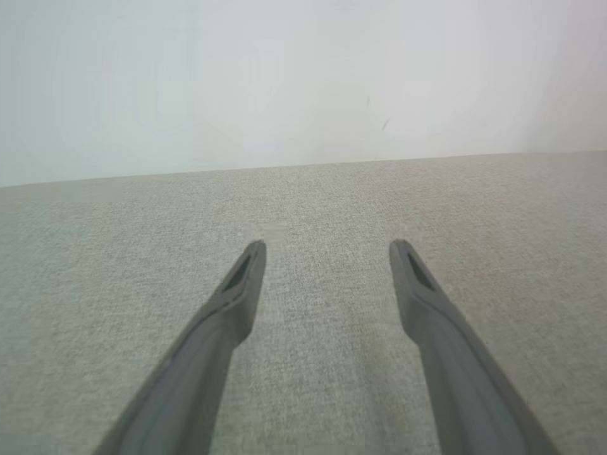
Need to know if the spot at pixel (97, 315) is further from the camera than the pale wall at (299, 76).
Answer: No
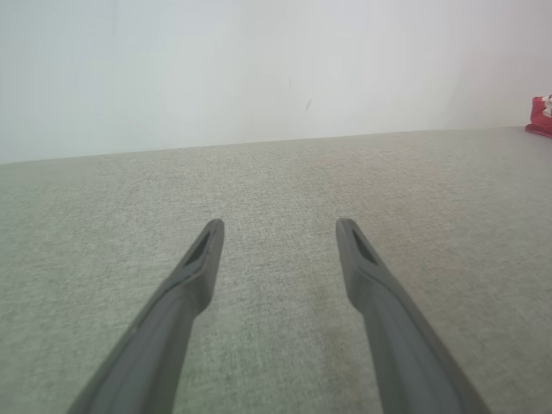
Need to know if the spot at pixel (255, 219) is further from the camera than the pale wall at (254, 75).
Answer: No
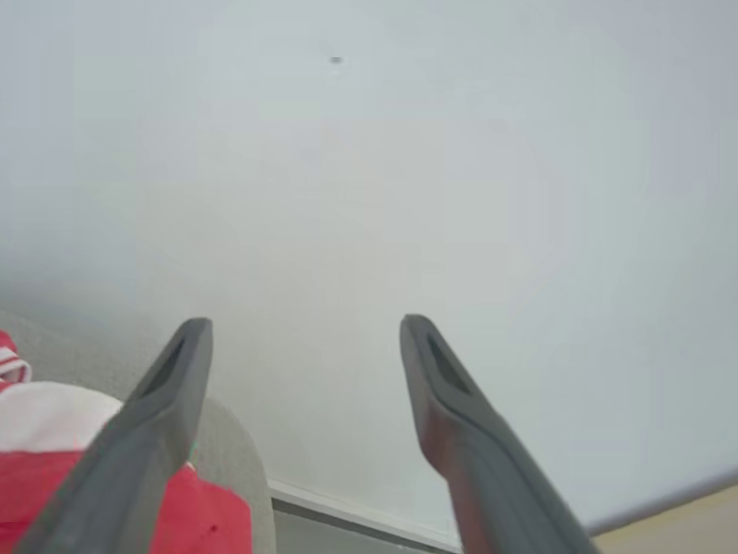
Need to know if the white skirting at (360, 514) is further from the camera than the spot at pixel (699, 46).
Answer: Yes
